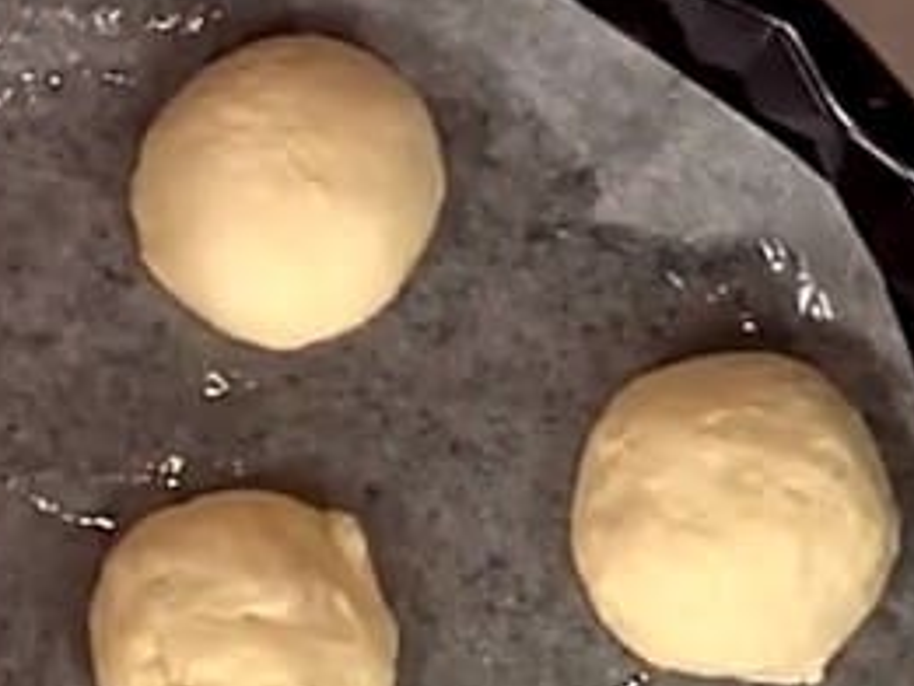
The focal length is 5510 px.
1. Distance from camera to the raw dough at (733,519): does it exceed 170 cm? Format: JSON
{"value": false}
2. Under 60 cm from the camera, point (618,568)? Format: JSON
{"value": false}
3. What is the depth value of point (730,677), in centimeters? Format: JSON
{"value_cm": 88.4}
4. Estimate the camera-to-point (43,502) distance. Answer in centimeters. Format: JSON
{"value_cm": 89.7}
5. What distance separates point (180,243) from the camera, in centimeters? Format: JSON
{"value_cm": 88.1}
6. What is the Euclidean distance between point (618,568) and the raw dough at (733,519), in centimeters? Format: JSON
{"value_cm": 2.0}
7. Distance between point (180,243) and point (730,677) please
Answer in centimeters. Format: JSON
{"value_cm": 11.3}
